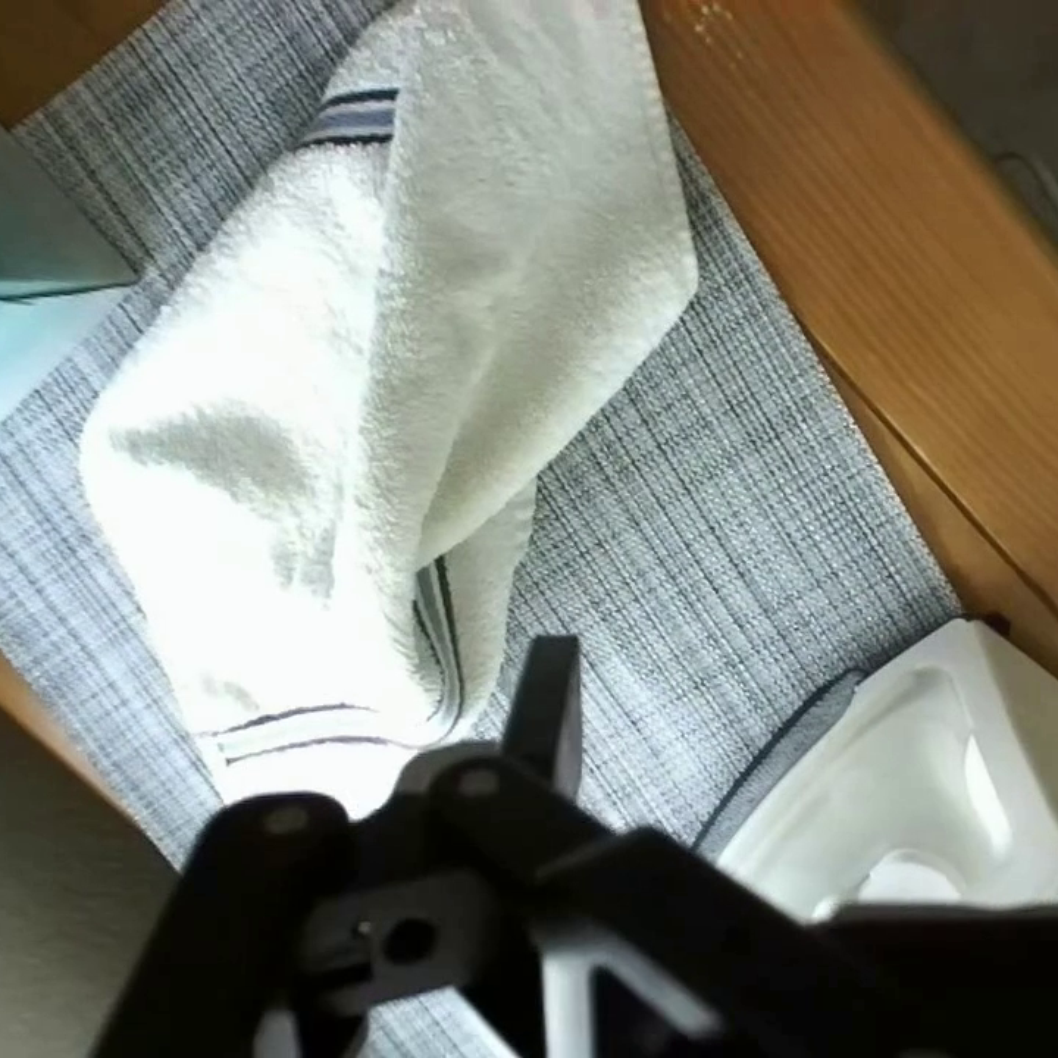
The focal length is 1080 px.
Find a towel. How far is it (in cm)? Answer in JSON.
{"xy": [391, 381], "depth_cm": 33.2}
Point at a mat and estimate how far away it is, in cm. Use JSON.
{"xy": [736, 484], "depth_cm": 39.9}
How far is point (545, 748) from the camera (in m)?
0.126
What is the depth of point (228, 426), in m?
0.373
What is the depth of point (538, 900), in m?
0.095
